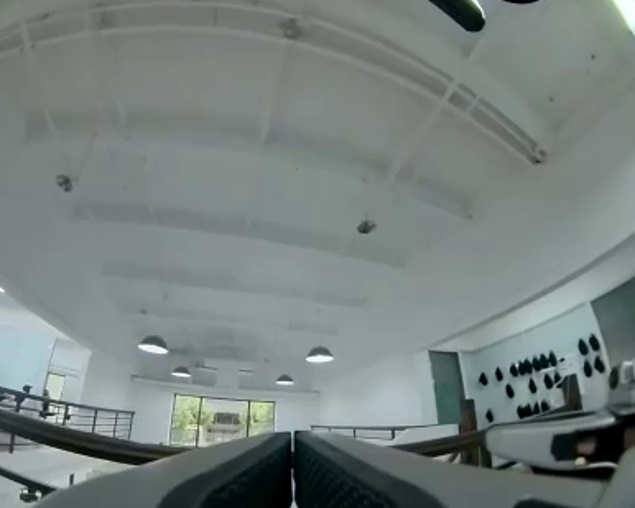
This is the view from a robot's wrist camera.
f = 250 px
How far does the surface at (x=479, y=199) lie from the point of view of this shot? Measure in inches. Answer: ~126.2 in
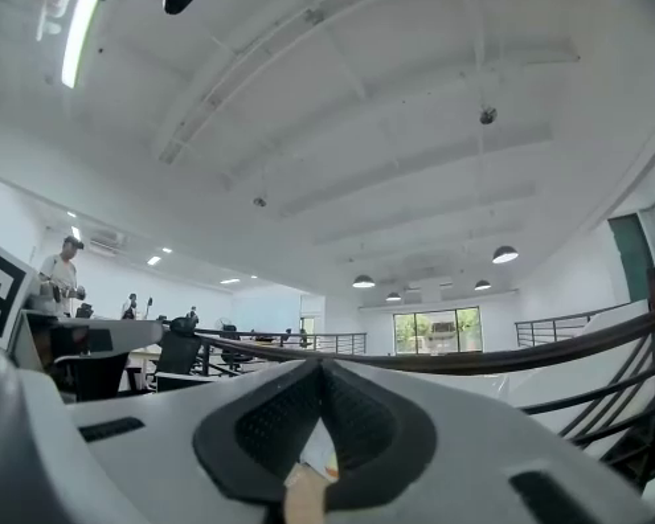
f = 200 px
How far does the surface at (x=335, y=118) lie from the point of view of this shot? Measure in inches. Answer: ~91.4 in
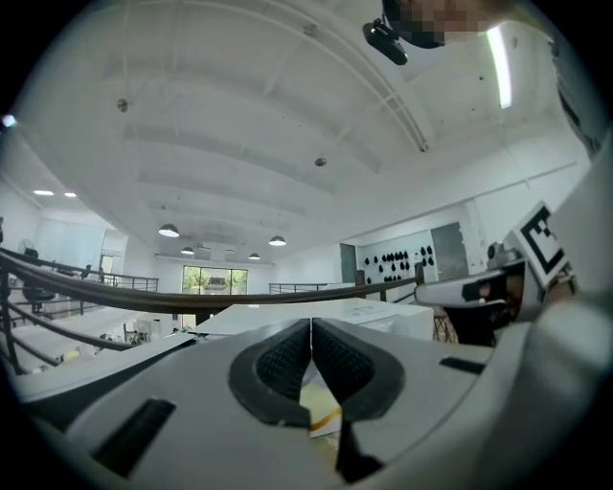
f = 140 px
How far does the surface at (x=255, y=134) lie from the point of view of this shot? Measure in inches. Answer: ~90.0 in
